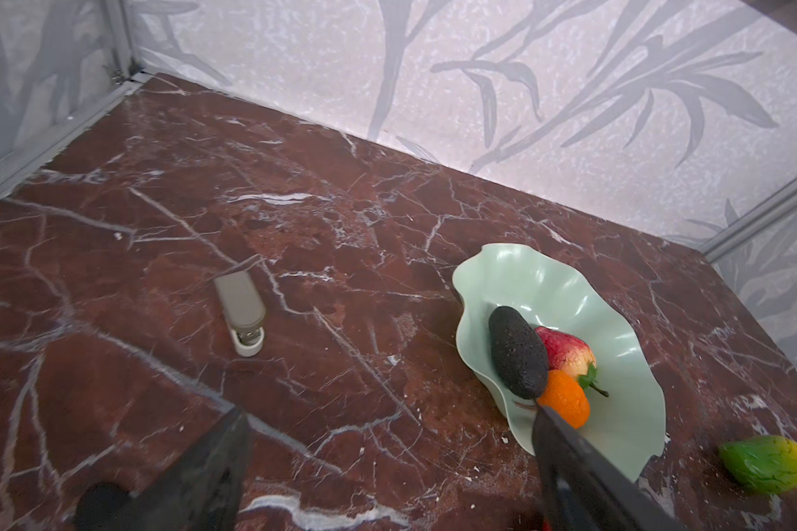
1. The red strawberry at (572, 358) and the fruit bowl at (508, 275): which of them is farther from the lens?
A: the fruit bowl
B: the red strawberry
A
2. Let me know the depth of the dark avocado at (518, 348).
A: 17.3 cm
B: 31.2 cm
C: 5.4 cm
D: 9.6 cm
B
3. Hey, how wide's the dark avocado at (518, 348)?
A: 15.7 cm
B: 3.1 cm
C: 5.3 cm
D: 9.1 cm
C
4. i need the depth for the wrinkled round orange at (562, 396)
A: 29.7 cm
B: 15.8 cm
A
